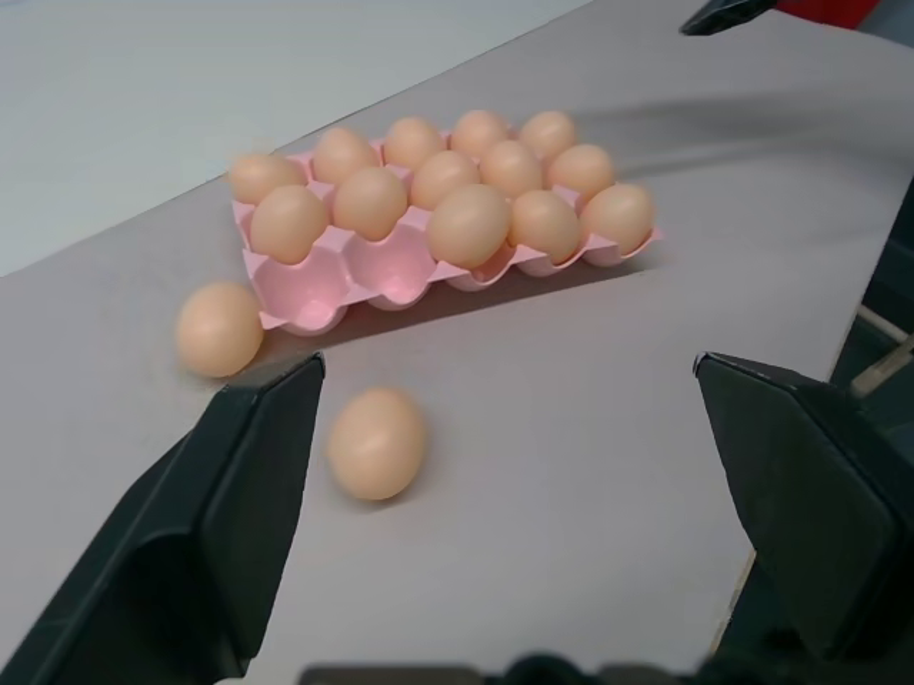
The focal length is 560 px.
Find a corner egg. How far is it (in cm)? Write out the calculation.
Position in the image: (344, 153)
Edges: (313, 165), (368, 141)
Apparent size = sqrt((368 - 313)**2 + (165 - 141)**2) = 60 px
True size ~ 3.6 cm
Distance from the camera = focal length * true size / apparent size = 560 * 3.6 / 60 = 33.6 cm
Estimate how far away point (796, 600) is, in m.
0.073
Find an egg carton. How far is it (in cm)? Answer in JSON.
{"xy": [347, 270], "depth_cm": 28.5}
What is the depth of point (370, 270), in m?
0.295
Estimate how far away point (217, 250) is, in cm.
32.6
